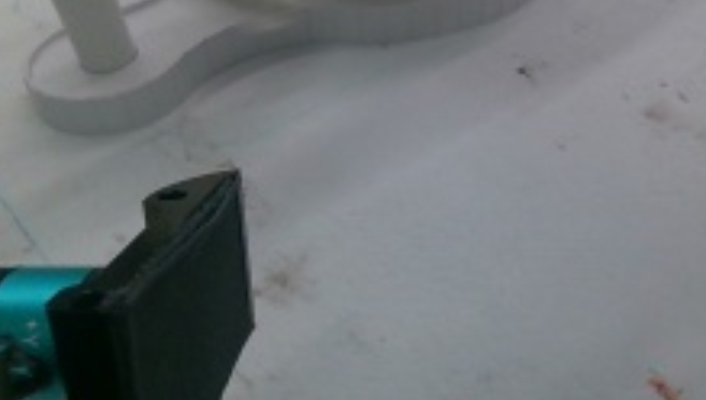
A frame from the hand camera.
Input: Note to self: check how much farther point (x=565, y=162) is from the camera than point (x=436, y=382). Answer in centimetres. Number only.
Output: 5.1
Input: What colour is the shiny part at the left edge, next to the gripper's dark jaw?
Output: Teal blue
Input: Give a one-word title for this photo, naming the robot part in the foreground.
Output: Gripper
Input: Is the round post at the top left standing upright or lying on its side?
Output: It is standing upright.
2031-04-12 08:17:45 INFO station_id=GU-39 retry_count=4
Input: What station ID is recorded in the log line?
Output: The station ID in the log line is GU-39.
